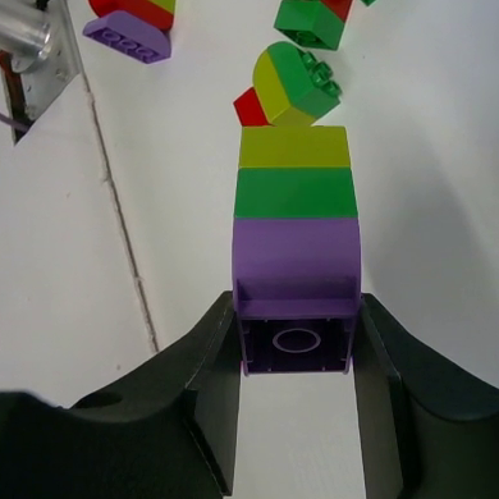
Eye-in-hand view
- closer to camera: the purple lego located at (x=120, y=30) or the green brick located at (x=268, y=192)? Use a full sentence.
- Looking at the purple lego located at (x=120, y=30) and the green brick located at (x=268, y=192), the camera sits closer to the green brick.
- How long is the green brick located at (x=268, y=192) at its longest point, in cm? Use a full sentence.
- The real-world length of the green brick located at (x=268, y=192) comes to approximately 3.1 centimetres.
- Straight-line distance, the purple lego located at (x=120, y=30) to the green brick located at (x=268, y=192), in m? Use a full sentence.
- The segment joining the purple lego located at (x=120, y=30) and the green brick located at (x=268, y=192) has a length of 0.324 metres.
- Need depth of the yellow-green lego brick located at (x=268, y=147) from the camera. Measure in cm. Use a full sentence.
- From the viewpoint of this photo, the yellow-green lego brick located at (x=268, y=147) is 14.6 centimetres away.
